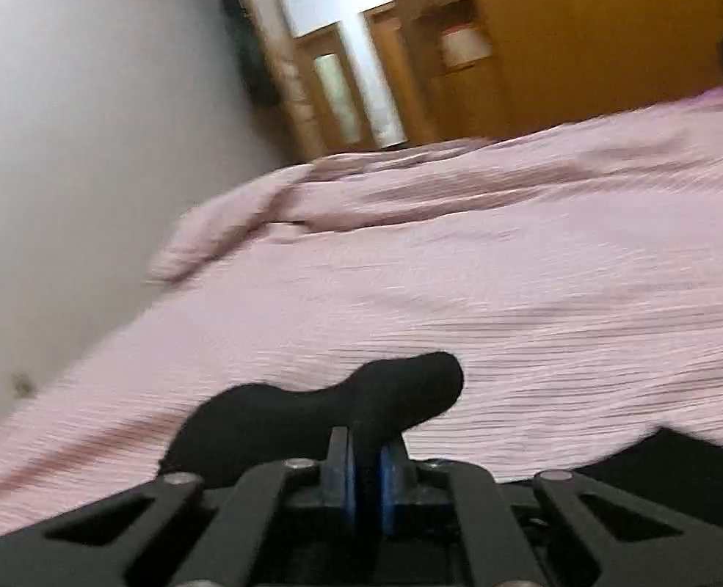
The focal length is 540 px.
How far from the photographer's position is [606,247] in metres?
0.55

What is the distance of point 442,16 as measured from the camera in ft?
9.41

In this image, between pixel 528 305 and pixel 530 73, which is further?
pixel 530 73

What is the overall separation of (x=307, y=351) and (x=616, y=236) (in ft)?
1.20

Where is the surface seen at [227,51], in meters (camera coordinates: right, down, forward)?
(-0.782, -1.432, 2.971)

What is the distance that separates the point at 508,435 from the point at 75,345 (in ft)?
6.16

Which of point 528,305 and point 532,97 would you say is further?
point 532,97

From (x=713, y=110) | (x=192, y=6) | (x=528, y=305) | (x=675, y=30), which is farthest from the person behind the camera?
(x=192, y=6)

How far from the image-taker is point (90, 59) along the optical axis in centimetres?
204.8

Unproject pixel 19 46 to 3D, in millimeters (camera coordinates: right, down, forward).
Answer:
(-1342, -987, 1710)

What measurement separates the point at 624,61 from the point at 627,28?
168 millimetres

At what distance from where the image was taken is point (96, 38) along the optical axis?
2081mm

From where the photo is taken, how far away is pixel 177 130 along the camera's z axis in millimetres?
2507

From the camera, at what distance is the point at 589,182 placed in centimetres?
77.1

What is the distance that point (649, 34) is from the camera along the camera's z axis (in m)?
2.21

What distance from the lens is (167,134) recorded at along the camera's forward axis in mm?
2450

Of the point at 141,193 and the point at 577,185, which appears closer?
the point at 577,185

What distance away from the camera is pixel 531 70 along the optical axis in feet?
8.21

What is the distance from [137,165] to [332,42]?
1787 millimetres

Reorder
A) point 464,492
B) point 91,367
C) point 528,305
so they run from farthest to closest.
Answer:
point 91,367 > point 528,305 > point 464,492

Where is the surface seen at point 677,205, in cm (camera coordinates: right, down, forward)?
(39.5, -11.3, 60.2)

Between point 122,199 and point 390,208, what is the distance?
1602 millimetres

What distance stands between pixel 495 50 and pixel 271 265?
213.8 cm
